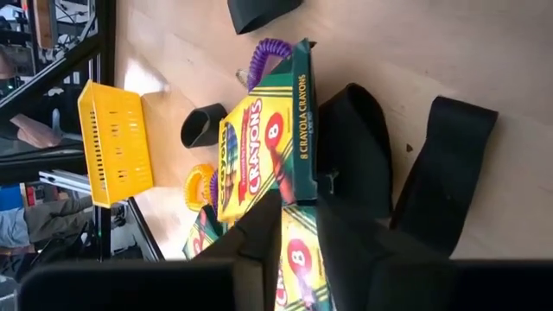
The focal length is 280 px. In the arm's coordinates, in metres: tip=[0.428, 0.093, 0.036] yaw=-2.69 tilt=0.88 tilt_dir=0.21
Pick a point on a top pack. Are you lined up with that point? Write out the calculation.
Top pack: at (258, 148)
Spot straight below the gripper: (351, 186)
Error right in the image: about -0.044 m
Error up in the image: about 0.015 m
Image right, in the arm's axes = (cos(yaw), sin(yaw)) = (cos(-2.69), sin(-2.69)) = (-0.900, -0.436)
Image up, in the arm's axes = (-sin(yaw), cos(yaw)) = (0.436, -0.900)
Move = error right * image right + error up * image up = -0.044 * (-0.900, -0.436) + 0.015 * (0.436, -0.900) = (0.046, 0.006) m
Target = tip + move = (0.428, 0.093) + (0.046, 0.006) = (0.474, 0.099) m
Distance to move = sqrt(0.046^2 + 0.006^2) = 0.046 m
Lined up (within 0.02 m)? 0.046 >= 0.02, so no
